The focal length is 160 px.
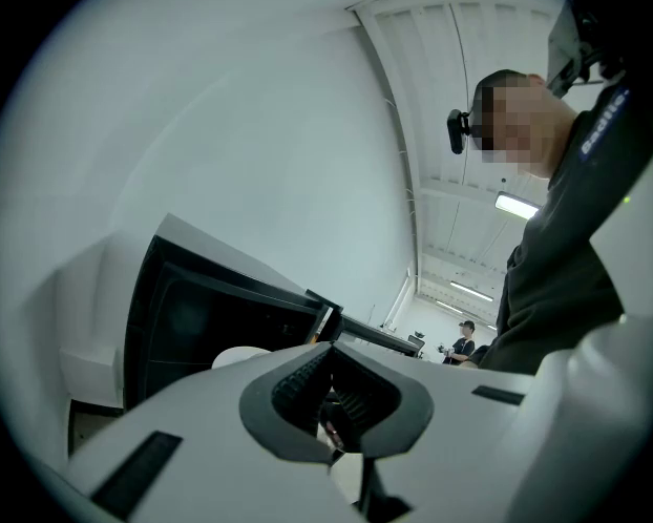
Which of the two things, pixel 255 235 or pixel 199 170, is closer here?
pixel 199 170

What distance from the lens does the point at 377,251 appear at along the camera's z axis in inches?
67.74

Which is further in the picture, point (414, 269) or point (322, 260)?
point (414, 269)

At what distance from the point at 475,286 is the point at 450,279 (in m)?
0.644

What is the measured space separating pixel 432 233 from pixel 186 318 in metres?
3.388

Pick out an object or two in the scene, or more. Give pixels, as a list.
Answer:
- person (465, 338)

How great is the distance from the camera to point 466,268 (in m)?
2.531

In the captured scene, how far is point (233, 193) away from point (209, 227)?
0.160m

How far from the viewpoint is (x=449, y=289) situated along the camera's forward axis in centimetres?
352.3

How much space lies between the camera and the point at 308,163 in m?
0.740

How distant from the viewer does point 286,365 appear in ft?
0.237

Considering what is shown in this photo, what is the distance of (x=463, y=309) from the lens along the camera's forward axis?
140.10 inches

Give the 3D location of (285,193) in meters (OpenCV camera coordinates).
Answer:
(-0.199, -0.325, 0.712)

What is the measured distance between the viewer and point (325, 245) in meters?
1.053

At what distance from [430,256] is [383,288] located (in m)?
1.577

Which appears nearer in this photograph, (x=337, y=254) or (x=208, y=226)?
(x=208, y=226)

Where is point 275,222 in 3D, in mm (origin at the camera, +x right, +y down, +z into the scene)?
(-243, -188, 726)

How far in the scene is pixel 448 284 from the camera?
11.494ft
